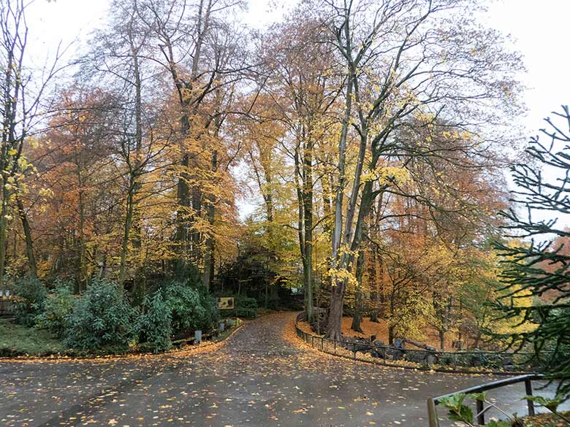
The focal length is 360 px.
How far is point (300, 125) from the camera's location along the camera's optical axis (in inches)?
712

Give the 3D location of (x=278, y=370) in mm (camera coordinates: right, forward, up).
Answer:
(-184, 9469, -4168)

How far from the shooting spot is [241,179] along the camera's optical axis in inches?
1018

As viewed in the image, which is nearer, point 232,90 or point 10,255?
point 232,90

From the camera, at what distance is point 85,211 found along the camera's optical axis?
1933cm

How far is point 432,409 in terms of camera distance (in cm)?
309

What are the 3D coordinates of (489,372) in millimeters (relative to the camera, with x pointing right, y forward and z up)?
(5407, 9414, -4202)

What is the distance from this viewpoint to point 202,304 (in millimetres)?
15492

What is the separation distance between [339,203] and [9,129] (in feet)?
35.4

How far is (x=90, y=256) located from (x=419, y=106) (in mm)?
18830

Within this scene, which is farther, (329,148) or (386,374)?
(329,148)

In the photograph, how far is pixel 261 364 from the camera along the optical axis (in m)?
10.2

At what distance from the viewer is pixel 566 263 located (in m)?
3.60

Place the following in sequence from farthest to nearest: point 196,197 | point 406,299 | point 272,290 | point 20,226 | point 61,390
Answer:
point 272,290, point 20,226, point 196,197, point 406,299, point 61,390

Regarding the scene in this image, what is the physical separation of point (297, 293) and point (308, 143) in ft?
57.1

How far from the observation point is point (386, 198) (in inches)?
1138

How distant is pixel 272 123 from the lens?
2011 cm

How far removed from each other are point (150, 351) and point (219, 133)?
45.9 feet

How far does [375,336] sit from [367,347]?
20.0 ft

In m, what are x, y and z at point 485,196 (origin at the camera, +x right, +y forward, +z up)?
(9.48, 16.88, 0.79)

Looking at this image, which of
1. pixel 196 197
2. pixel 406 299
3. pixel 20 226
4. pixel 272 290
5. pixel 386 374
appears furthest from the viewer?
pixel 272 290

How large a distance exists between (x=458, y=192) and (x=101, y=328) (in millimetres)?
13618

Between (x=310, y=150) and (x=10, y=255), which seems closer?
(x=310, y=150)
